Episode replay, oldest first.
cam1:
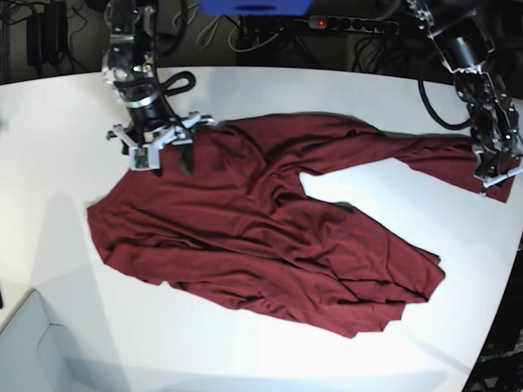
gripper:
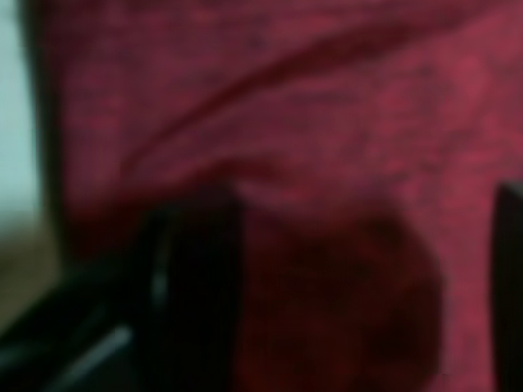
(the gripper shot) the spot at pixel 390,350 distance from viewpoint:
12 centimetres
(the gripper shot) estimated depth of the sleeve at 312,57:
14 centimetres
